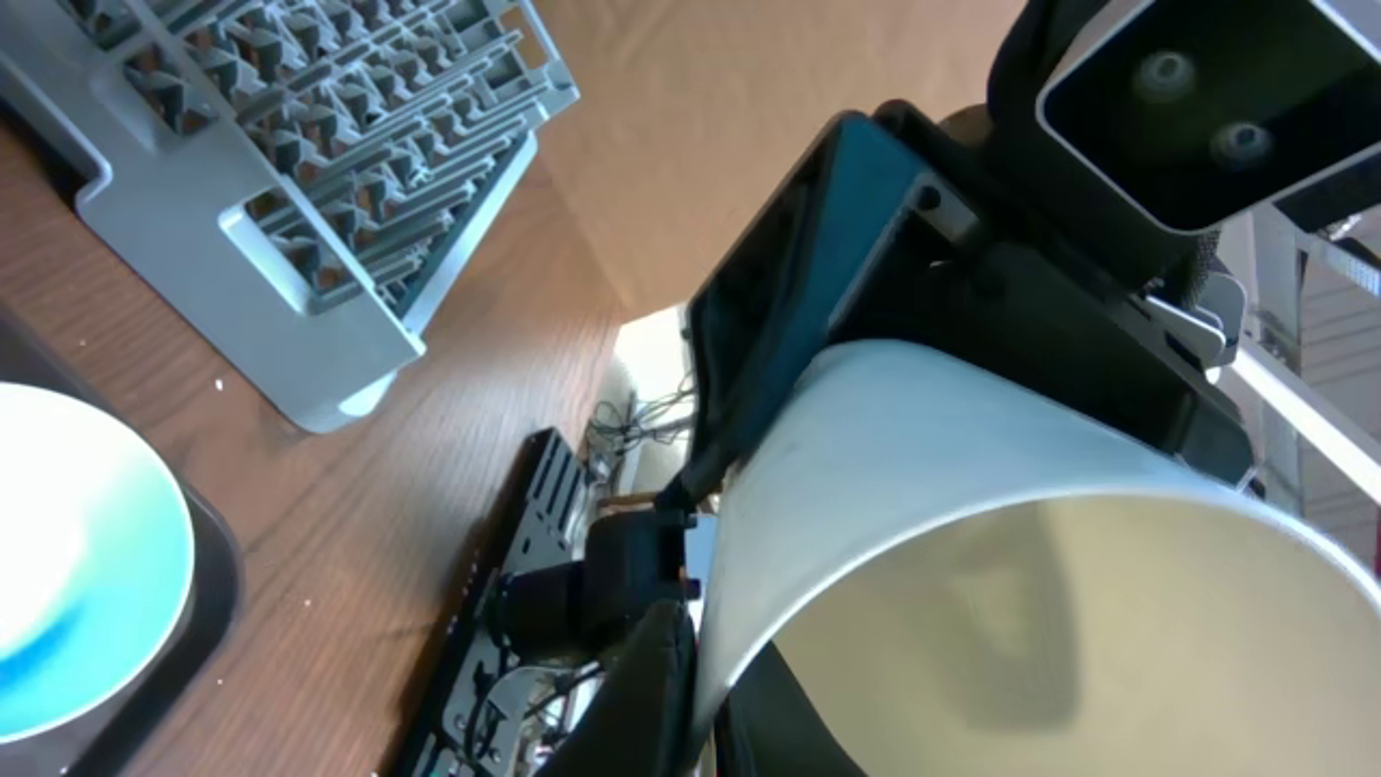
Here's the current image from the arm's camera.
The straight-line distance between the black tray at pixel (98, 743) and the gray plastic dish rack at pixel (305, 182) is 33.8 cm.
